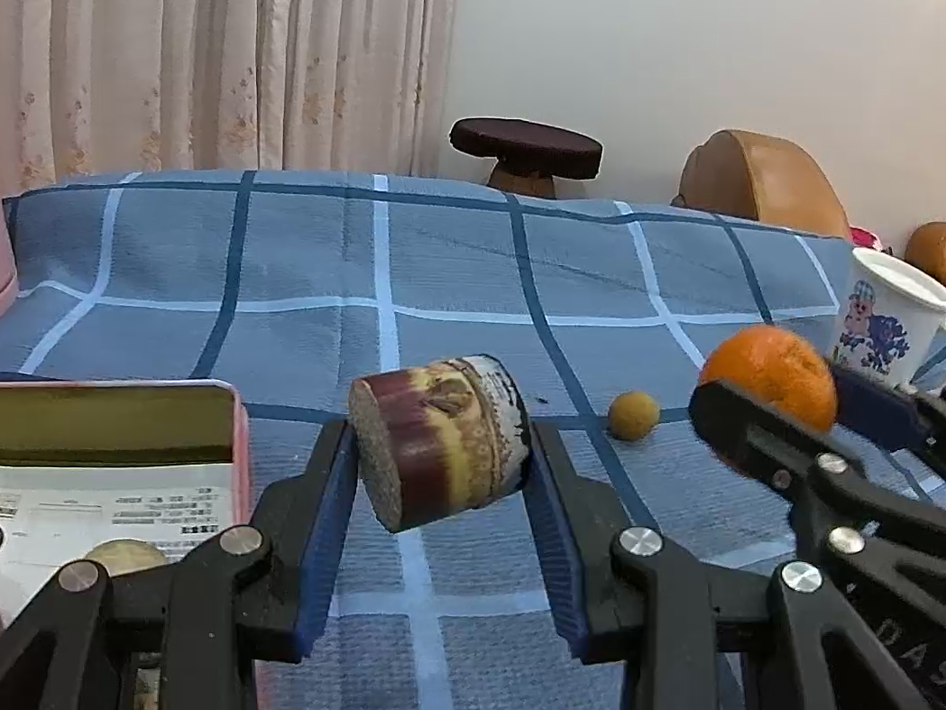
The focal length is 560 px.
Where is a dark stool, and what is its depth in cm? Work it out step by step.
Location: (526, 147)
Edges: (450, 143), (598, 173)
Size in pixels = √((598 - 450)² + (173 - 143)²) = 151 px
Physical size ≈ 59.2 cm
Distance from the camera = focal length · physical size / size in pixels = 560 · 59.2 / 151 = 219.5 cm
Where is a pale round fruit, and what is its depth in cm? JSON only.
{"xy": [123, 558], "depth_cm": 14.0}
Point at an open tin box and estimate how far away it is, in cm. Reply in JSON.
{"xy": [4, 407], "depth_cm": 18.1}
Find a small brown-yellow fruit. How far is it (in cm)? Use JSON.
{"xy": [633, 415], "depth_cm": 26.7}
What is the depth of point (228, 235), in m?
0.378
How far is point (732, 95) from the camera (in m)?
2.130
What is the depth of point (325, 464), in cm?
10.0
